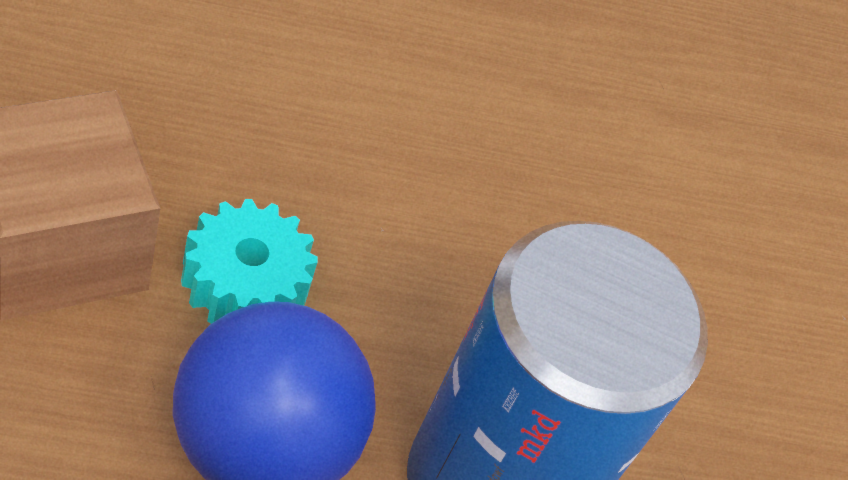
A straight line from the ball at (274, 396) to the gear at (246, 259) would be 10.9 cm long.
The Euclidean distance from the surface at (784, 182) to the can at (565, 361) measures 26.9 cm.
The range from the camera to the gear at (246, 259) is 53.9 cm.
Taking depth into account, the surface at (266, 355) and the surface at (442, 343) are 11.3 cm apart.
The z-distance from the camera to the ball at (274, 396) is 44.0 cm.
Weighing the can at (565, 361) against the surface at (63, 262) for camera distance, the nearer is the can at (565, 361).
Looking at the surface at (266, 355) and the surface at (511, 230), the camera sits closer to the surface at (266, 355).
